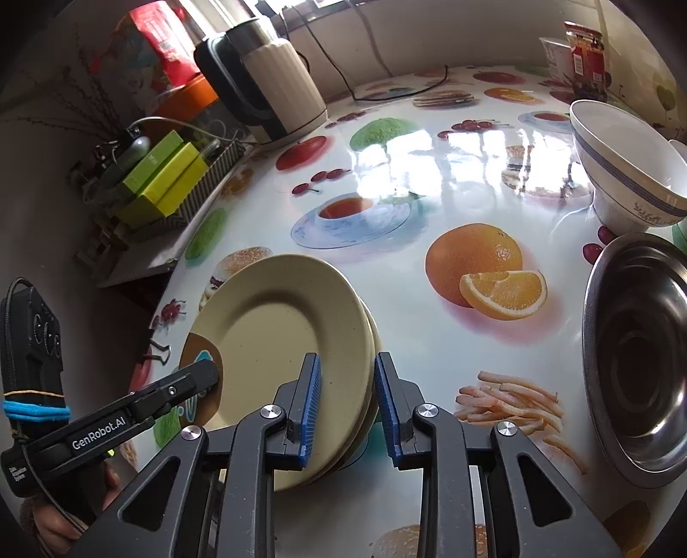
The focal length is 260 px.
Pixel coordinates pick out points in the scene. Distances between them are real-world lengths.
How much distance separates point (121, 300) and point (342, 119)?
101.4 centimetres

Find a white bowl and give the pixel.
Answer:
(631, 172)

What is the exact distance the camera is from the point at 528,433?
0.091 meters

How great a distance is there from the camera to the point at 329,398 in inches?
4.58

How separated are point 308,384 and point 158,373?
241mm

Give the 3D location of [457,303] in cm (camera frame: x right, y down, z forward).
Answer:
(6.7, 0.7, 14.4)

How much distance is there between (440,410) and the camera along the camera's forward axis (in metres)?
0.075

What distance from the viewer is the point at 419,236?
17.9 cm

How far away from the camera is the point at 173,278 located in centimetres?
31.4

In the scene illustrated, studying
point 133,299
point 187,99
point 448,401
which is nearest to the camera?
point 448,401

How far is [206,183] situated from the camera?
416 mm

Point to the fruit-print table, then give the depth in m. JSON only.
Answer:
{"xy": [430, 172], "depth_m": 0.211}

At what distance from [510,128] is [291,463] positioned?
33.3cm

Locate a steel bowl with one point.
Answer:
(636, 356)

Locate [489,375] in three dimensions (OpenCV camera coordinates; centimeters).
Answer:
(7.6, 4.3, 11.6)

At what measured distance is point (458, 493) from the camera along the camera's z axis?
0.042 meters

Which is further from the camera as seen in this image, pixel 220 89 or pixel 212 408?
pixel 220 89

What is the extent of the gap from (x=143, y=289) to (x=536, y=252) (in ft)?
3.579

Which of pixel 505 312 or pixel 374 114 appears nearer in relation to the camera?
pixel 505 312

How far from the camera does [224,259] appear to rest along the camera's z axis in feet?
0.894
